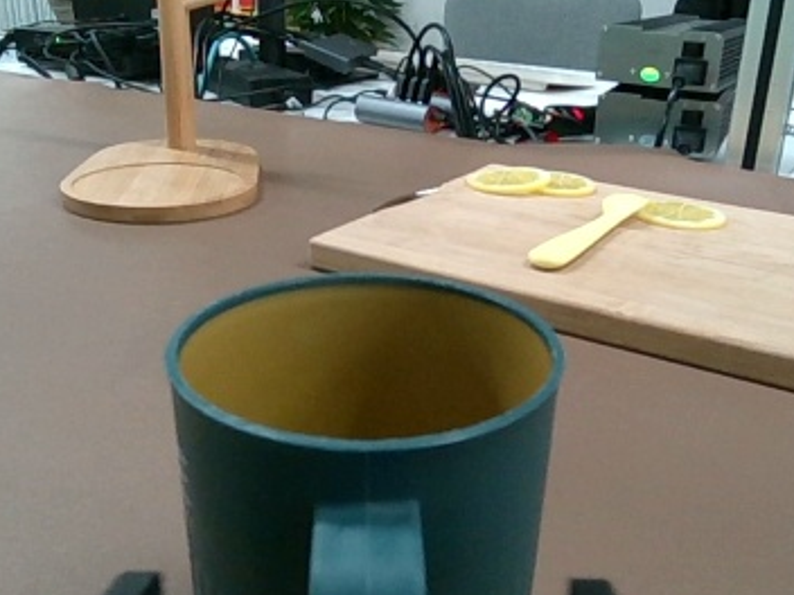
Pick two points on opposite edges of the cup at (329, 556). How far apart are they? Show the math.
True span ≈ 6.9 cm
Edge pixels: (192, 560), (535, 551)
Span in pixels = √((535 - 192)² + (560 - 551)²) = 343 px
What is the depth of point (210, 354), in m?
0.196
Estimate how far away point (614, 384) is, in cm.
38.3
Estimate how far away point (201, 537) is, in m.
0.172
